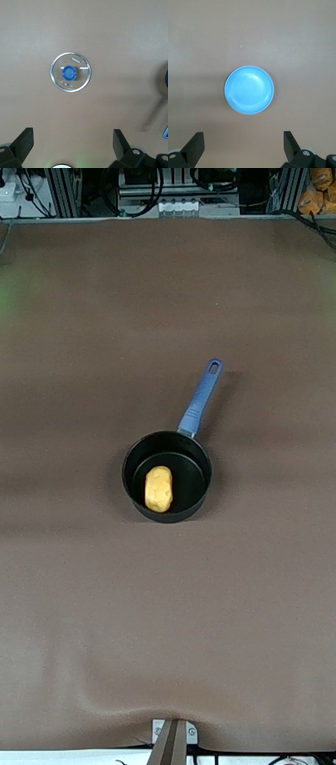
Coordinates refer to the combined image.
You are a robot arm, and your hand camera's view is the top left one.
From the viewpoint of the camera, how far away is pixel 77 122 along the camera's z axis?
0.634m

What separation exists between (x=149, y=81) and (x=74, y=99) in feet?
1.122

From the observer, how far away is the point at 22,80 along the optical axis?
1.981 feet

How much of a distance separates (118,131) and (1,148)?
0.358 feet

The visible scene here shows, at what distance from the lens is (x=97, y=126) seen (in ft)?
2.085

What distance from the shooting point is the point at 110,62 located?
58.5cm

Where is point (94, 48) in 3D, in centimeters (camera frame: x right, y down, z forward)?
(4.4, -15.0, 57.6)

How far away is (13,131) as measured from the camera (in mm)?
647

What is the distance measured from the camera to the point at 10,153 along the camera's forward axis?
99 millimetres

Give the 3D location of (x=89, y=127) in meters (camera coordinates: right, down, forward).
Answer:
(0.027, 0.207, 0.637)

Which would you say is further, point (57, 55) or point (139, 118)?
point (139, 118)

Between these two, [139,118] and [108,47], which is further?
[139,118]

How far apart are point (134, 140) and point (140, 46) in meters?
0.434

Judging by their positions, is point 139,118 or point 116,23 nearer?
point 116,23

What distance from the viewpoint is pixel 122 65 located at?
0.587 metres

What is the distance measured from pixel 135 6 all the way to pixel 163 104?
1.438 feet

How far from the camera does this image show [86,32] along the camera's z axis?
56.6 centimetres
